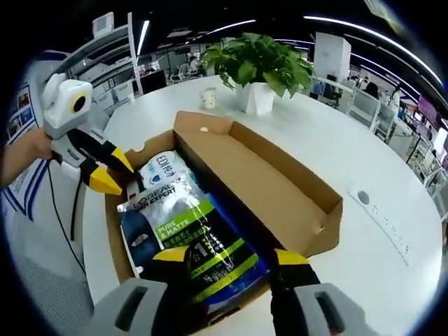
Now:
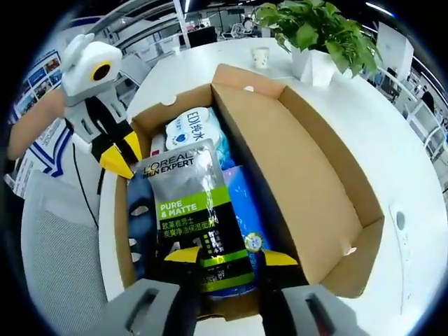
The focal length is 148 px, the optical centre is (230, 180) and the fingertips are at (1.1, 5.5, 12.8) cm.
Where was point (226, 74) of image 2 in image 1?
[184, 120]
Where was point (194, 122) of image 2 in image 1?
[165, 164]
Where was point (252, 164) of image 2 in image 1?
[220, 188]
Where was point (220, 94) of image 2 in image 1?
[183, 136]
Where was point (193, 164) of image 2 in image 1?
[176, 191]
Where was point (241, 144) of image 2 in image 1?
[207, 175]
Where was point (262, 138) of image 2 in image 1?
[223, 167]
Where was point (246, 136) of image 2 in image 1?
[211, 166]
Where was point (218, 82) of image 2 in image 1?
[179, 127]
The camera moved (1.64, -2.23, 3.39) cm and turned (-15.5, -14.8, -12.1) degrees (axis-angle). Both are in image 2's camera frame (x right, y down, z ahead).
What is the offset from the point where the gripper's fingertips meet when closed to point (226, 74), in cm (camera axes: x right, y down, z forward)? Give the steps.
Same point in image 1: (184, 120)
Lens distortion: too large to triangulate
Estimated depth: about 20.1 cm
Right of the camera: about -0.6 cm
Down from the camera: about -17.8 cm
Offset = (right, down, depth) - fingertips = (-0.6, -17.8, 20.1) - (1.1, 5.5, 12.8) = (-1.7, -23.3, 7.3) cm
If I closed now, would that point be between the fingertips? no
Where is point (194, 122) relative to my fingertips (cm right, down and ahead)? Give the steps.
Same point in image 1: (165, 164)
Lens distortion: too large to triangulate
Estimated depth: about 19.6 cm
Right of the camera: about -5.0 cm
Down from the camera: about -8.3 cm
Offset = (right, down, depth) - fingertips = (-5.0, -8.3, 19.6) - (1.1, 5.5, 12.8) = (-6.1, -13.8, 6.8) cm
If I closed now, would that point be between the fingertips? no
